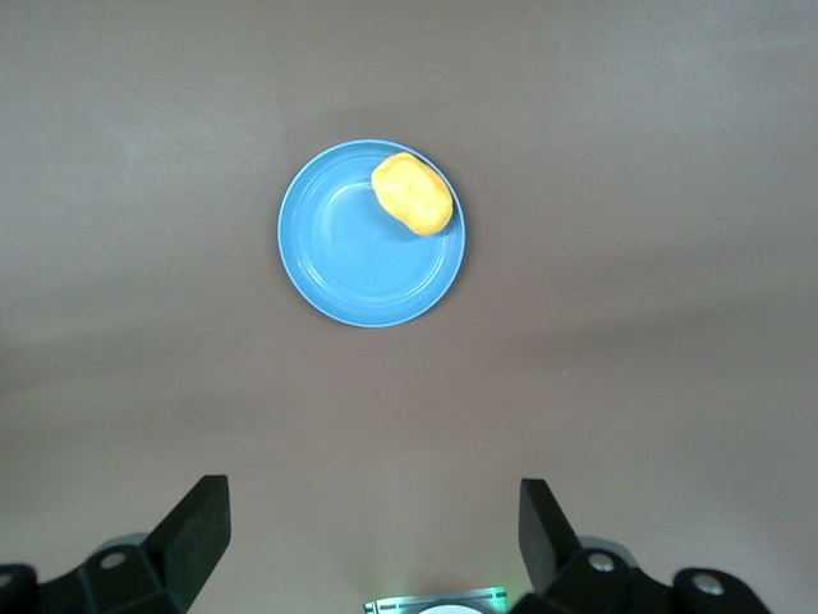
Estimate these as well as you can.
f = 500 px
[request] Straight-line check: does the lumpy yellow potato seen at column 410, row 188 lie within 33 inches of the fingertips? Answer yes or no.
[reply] yes
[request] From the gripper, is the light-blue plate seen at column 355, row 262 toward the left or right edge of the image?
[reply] left
